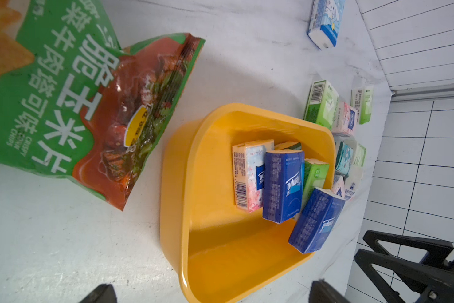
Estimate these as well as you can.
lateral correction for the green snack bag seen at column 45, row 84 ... Left 77 millimetres
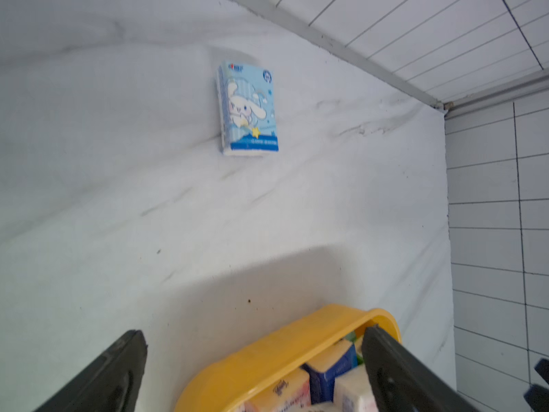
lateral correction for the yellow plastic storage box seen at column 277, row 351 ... Right 25 millimetres
